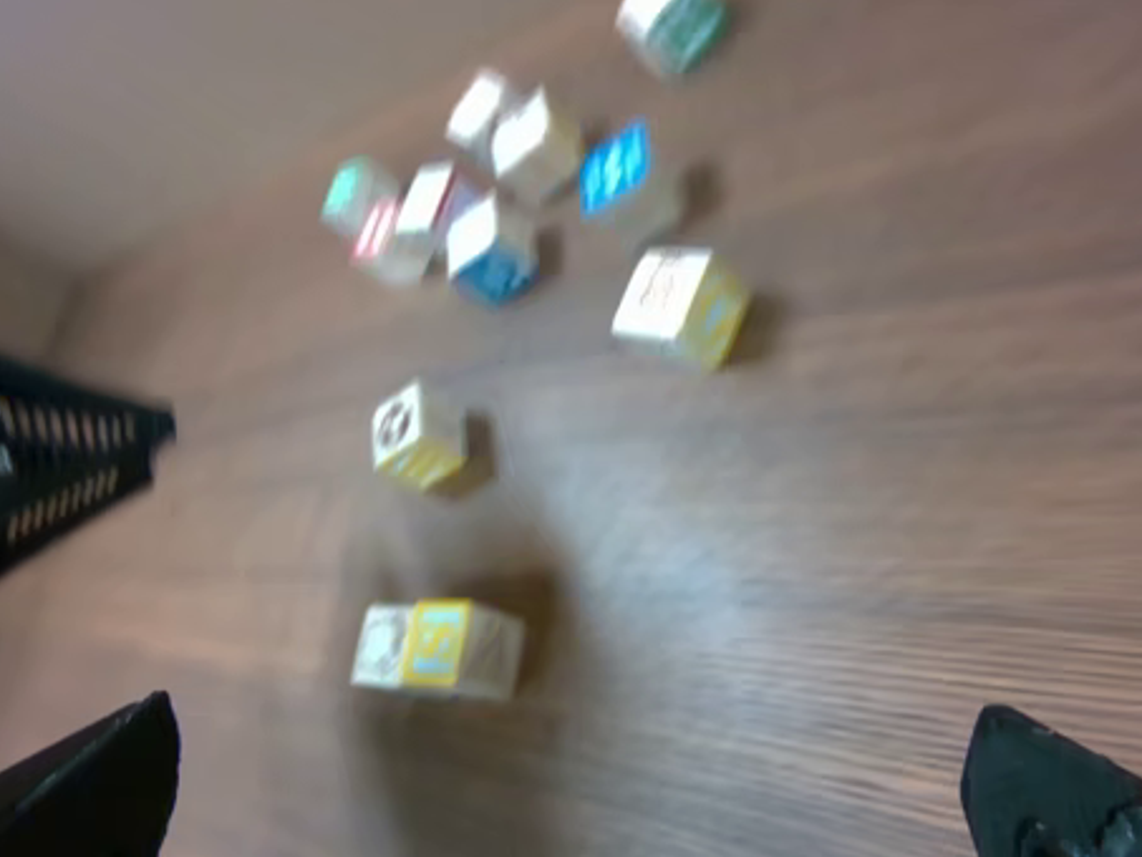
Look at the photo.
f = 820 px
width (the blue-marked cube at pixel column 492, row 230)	4.5 cm
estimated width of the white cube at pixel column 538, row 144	4.3 cm
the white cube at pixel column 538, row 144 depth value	37.9 cm
